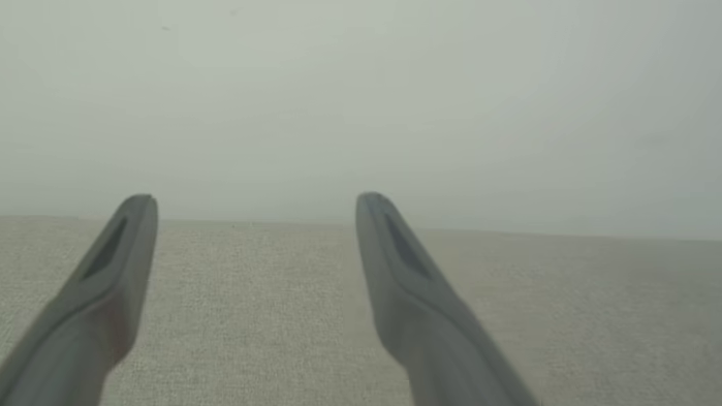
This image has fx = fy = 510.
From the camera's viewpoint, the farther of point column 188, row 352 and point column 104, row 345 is point column 188, row 352.
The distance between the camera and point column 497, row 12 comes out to 61.5 centimeters.
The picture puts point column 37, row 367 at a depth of 6.0 centimeters.
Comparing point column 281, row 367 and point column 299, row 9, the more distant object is point column 299, row 9.
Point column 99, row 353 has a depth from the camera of 7.0 centimeters.
